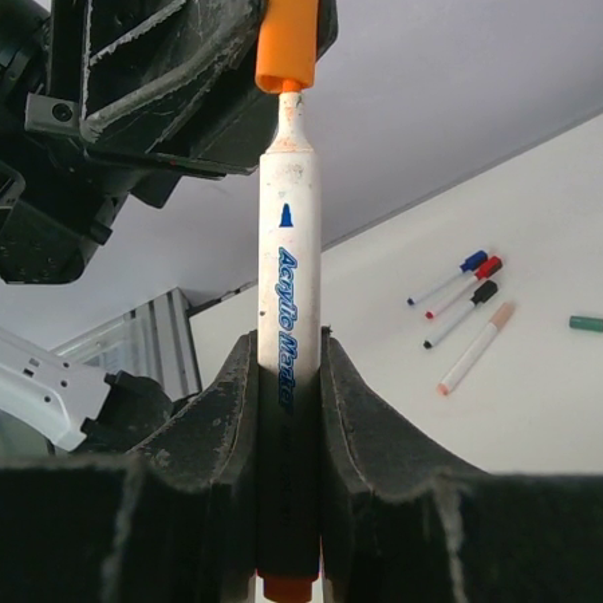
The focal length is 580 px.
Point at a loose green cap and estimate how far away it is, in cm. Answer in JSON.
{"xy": [586, 323], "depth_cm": 54.9}
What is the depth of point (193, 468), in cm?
7.1
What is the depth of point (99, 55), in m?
0.168
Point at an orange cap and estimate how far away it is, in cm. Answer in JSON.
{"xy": [288, 28], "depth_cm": 11.6}
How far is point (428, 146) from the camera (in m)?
0.801
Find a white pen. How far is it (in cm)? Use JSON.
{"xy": [286, 241], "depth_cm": 11.5}
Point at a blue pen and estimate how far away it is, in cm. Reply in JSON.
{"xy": [450, 280], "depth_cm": 65.6}
